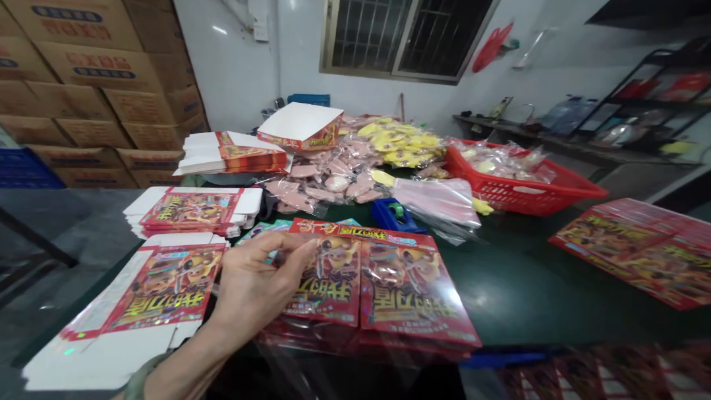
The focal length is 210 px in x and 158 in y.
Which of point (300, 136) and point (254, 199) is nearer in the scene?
point (254, 199)

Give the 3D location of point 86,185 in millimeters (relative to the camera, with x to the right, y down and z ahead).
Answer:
(-2510, -167, 1652)

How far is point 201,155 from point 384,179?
55.4 centimetres

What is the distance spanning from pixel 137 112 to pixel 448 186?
178.8 centimetres

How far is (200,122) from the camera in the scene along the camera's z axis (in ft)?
5.04

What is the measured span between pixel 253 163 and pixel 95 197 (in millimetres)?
2208

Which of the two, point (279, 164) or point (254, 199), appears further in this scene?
point (279, 164)

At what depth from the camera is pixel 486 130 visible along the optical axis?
7.455 feet

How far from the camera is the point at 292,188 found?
57.9 centimetres

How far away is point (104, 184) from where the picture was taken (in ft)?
5.28

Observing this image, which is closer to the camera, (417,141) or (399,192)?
(399,192)

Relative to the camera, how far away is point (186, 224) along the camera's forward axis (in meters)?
0.36

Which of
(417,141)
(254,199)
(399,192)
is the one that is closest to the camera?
(254,199)

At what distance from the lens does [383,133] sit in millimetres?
886

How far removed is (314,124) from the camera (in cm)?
56.0

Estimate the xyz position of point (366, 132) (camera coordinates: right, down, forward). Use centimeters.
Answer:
(4.8, -42.0, 95.2)

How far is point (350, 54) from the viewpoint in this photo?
73.10 inches

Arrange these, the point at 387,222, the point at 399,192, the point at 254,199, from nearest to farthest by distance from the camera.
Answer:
the point at 254,199 < the point at 387,222 < the point at 399,192

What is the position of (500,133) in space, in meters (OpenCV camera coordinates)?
(1.245, -0.772, 1.920)

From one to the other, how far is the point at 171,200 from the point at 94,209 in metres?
1.92

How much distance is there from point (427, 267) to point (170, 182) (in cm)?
203.9

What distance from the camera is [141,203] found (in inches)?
14.51

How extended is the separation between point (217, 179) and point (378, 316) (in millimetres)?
612
